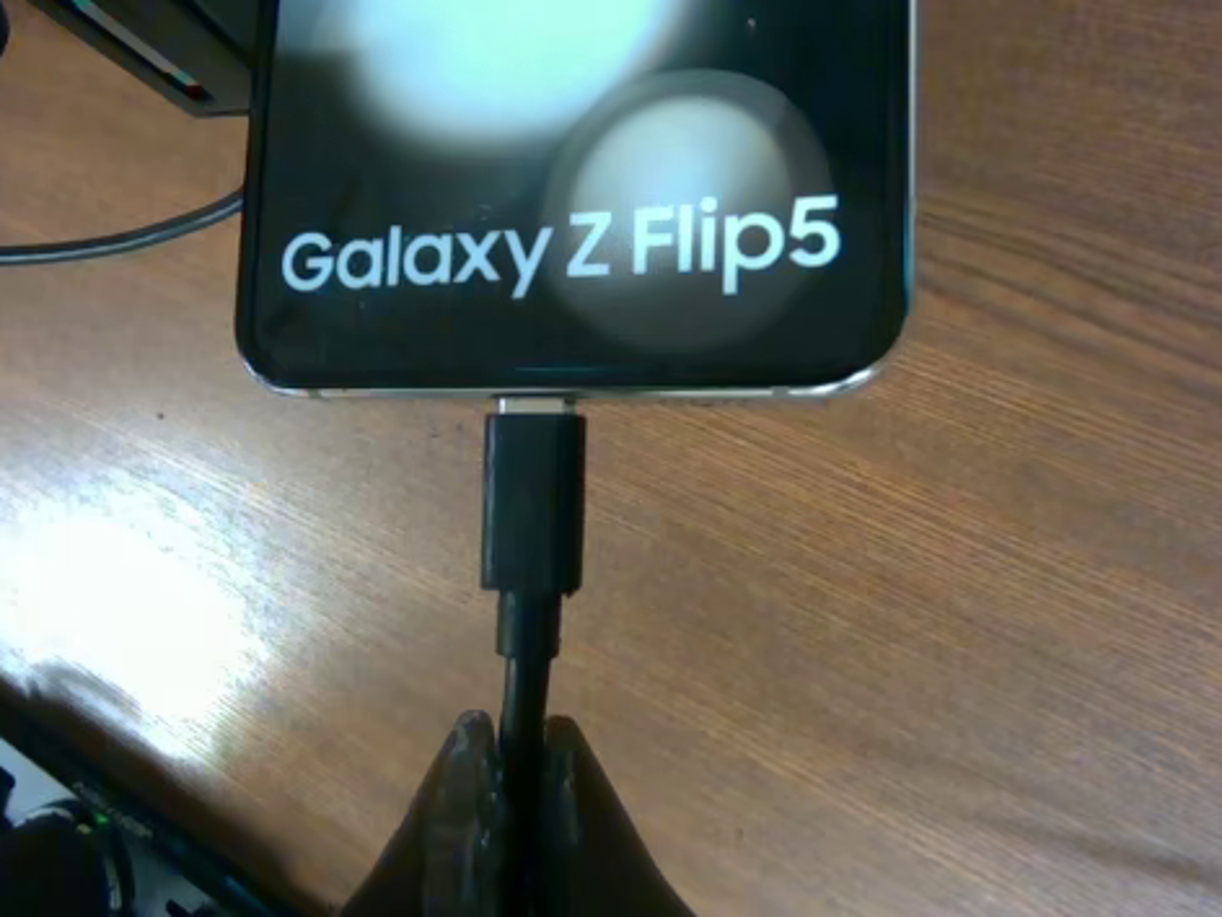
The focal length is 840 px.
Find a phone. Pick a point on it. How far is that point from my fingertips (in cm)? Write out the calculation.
Where the fingertips would meet: pixel (526, 757), depth ~ 9.5 cm
Phone: pixel (583, 169), depth ~ 8.7 cm
Ahead = object depth - fingertip depth = 8.7 - 9.5 = -0.8 cm
Right of the fingertips ~ 0.6 cm
Down from the fingertips ~ -6.4 cm
Straight-line distance = sqrt(ahead**2 + right**2 + down**2) = sqrt((-0.8)**2 + 0.6**2 + (-6.4)**2) = 6.5 cm
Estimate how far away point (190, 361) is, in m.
0.396
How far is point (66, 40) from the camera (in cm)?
43.6
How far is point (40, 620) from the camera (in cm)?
41.7
